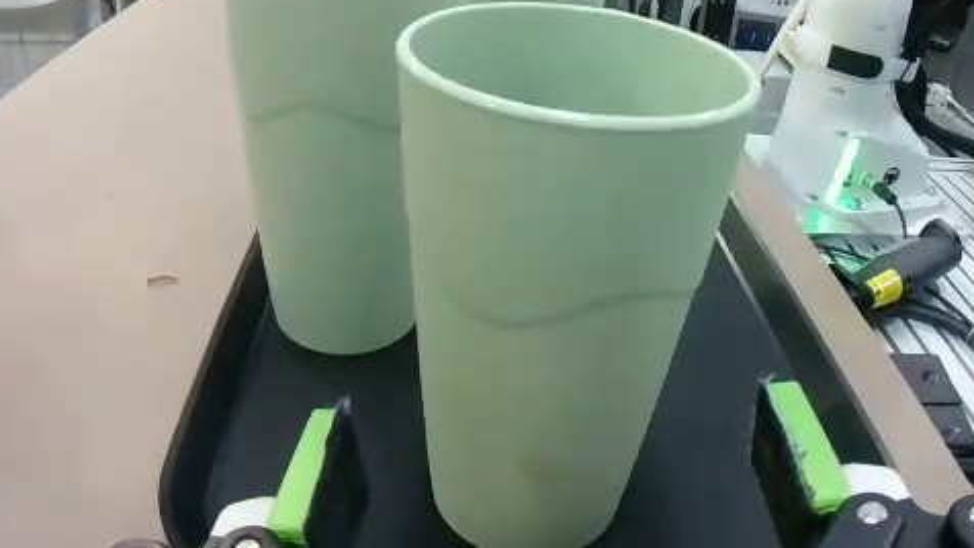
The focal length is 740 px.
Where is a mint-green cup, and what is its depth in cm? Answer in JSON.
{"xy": [576, 133], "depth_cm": 13.8}
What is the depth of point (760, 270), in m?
0.374
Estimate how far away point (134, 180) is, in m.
0.393
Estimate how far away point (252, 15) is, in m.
0.220
